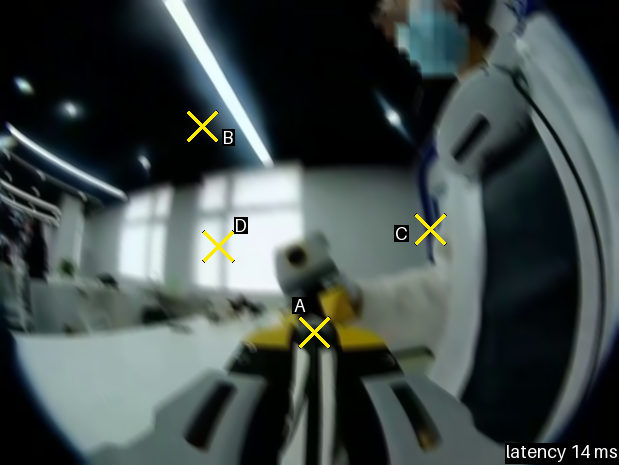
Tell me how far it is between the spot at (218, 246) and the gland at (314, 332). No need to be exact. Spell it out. two hundred eighty-seven centimetres
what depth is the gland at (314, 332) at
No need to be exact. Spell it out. eleven centimetres
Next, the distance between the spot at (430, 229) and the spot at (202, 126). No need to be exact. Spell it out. three hundred thirty-one centimetres
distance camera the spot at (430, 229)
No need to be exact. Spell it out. two hundred twenty-two centimetres
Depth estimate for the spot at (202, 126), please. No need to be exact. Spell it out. two hundred twenty-six centimetres
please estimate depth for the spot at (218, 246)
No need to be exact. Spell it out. two hundred sixty-five centimetres
